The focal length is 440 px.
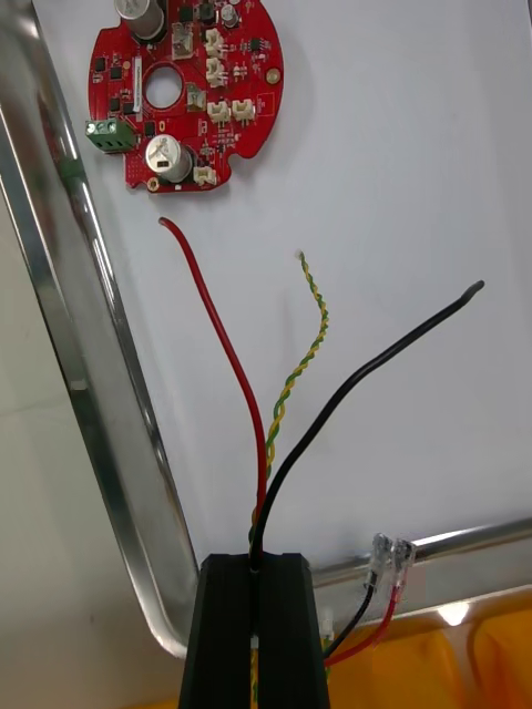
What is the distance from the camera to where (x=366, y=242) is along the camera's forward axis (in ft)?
0.668

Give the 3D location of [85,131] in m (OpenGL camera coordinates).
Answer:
(-0.074, 0.096, -0.187)

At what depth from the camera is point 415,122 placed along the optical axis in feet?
0.645

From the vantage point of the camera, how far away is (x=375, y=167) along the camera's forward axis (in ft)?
0.654

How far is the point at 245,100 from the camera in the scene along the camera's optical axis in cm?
18.1

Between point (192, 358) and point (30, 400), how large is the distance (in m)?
0.087

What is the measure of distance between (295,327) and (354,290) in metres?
0.032

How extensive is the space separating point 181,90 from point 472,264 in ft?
0.508

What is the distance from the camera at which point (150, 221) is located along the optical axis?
0.205 meters

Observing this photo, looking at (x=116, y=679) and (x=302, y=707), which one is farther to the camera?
(x=116, y=679)

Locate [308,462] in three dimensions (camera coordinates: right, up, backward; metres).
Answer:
(0.026, -0.054, -0.217)

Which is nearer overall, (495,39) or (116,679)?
(495,39)

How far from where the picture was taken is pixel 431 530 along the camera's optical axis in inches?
8.66

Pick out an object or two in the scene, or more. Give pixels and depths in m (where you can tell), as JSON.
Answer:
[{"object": "circuit board", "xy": [183, 94], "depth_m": 0.190}, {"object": "black cable", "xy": [378, 360]}, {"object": "twisted yellow cable", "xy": [324, 325]}, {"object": "red cable", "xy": [222, 334]}]

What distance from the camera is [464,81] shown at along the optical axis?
19.4cm

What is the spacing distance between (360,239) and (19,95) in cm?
16.1

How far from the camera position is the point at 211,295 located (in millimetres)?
209

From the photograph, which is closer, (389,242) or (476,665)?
(389,242)
